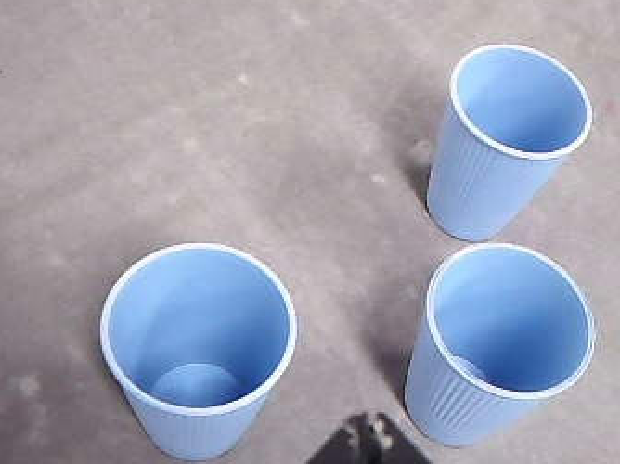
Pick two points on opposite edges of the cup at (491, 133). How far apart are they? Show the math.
Actual size: about 12.0 cm
Opposite edges: (427, 203), (558, 61)
Size in the image = sqrt((558 - 427)^2 + (203 - 61)^2) = 193 px
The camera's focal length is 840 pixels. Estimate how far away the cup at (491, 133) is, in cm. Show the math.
Distance = focal length * actual size / size in the image = 840 * 12.0 / 193 = 52.2 cm
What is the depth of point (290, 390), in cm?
47.9
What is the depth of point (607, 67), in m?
0.666
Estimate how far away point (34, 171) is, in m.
0.518
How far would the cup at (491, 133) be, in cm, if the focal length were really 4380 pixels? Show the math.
Distance = focal length * actual size / size in the image = 4380 * 12.0 / 193 = 272.3 cm
